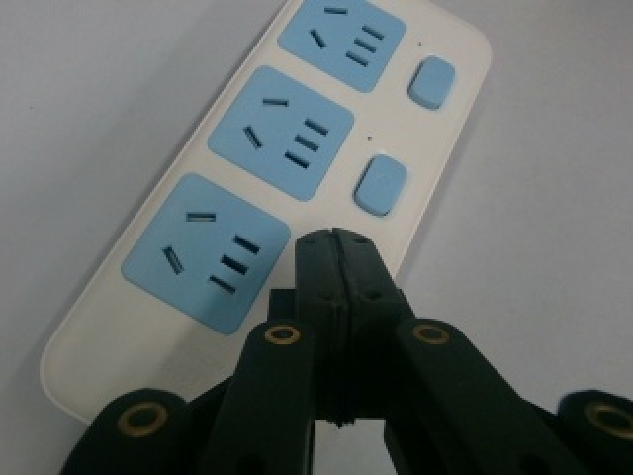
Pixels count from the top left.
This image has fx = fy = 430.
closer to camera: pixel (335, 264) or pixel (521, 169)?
pixel (335, 264)
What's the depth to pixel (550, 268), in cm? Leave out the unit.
16.8
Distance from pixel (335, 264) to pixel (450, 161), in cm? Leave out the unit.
10.2
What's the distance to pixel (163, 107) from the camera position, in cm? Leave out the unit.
15.4
